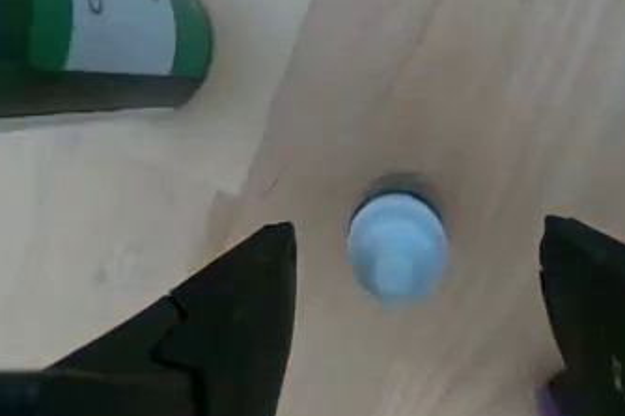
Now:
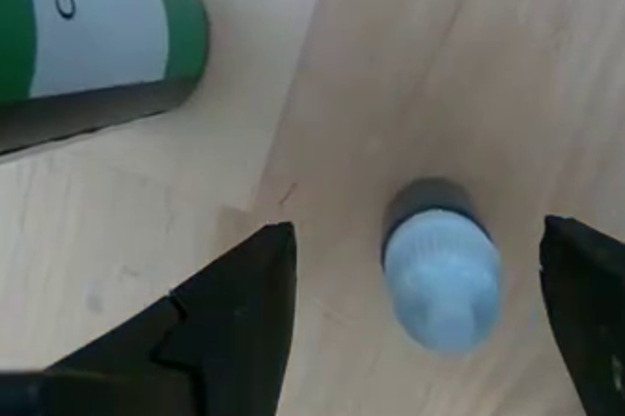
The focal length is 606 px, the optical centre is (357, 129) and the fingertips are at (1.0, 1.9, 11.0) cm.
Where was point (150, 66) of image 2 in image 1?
[158, 62]
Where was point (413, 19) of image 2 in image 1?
[386, 34]
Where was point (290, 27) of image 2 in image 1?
[281, 36]
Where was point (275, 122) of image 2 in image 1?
[265, 118]
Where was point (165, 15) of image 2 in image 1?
[173, 22]
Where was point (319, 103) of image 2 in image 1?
[304, 103]
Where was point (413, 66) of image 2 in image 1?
[385, 73]
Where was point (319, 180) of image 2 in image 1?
[302, 169]
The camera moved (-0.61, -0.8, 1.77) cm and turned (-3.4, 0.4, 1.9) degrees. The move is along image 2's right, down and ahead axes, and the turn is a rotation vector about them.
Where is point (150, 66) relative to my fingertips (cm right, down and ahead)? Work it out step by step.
Match in image 1: (158, 62)
Lens distortion: small
Corrected for the turn = (158, 62) rotated by (3.4, -0.4, -1.9) degrees = (149, 32)
Parallax in y = 32 − 66 = -34 px
Pixels from centre = 32 − 129 = -97 px
Depth = (focal length × move down − pixels from centre × move ahead) ÷ parallax = (606 × (-0.8) − (-97) × 1.77) ÷ (-34) = (-484.8 − (-171.69)) ÷ (-34) = -313.11 ÷ (-34) = 9.2 cm
Right of the camera = (x − centre x) × depth ÷ focal length = (150 − 357) × 9.2 ÷ 606 = -3.1 cm
Down from the camera = (y − centre y) × depth ÷ focal length = (66 − 129) × 9.2 ÷ 606 = -1.0 cm
From the fingertips = (right, down, depth) − fingertips = (-3.1, -1.0, 9.2) − (1.0, 1.9, 11.0) = (-4.1, -2.9, -1.8) cm
Would the fingertips close on that exact spot? no
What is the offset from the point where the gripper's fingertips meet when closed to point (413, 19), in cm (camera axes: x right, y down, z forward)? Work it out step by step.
Match in image 1: (386, 34)
Lens distortion: small
Corrected for the turn = (386, 34) rotated by (3.4, -0.4, -1.9) degrees = (378, -4)
Parallax in x = 378 − 413 = -35 px
Pixels from centre = 378 − 357 = 21 px
Depth = (focal length × move right − pixels from centre × move ahead) ÷ parallax = (606 × (-0.61) − 21 × 1.77) ÷ (-35) = (-369.66 − 37.17) ÷ (-35) = -406.83 ÷ (-35) = 11.6 cm
Right of the camera = (x − centre x) × depth ÷ focal length = (413 − 357) × 11.6 ÷ 606 = 1.1 cm
Down from the camera = (y − centre y) × depth ÷ focal length = (19 − 129) × 11.6 ÷ 606 = -2.1 cm
From the fingertips = (right, down, depth) − fingertips = (1.1, -2.1, 11.6) − (1.0, 1.9, 11.0) = (0.1, -4.0, 0.6) cm
Would the fingertips close on that exact spot? no
